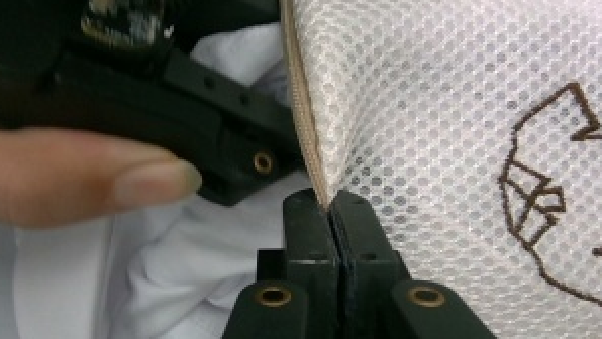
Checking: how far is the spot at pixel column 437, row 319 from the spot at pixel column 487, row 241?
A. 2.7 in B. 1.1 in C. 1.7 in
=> A. 2.7 in
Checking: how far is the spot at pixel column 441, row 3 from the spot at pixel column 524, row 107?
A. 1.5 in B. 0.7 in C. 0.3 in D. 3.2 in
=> A. 1.5 in
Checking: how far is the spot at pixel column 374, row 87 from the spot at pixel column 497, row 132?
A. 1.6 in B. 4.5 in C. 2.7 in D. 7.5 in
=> A. 1.6 in
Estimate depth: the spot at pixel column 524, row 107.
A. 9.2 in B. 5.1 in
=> B. 5.1 in
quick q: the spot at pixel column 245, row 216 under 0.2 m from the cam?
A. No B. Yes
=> B. Yes
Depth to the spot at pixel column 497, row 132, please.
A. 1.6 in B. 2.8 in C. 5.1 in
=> C. 5.1 in
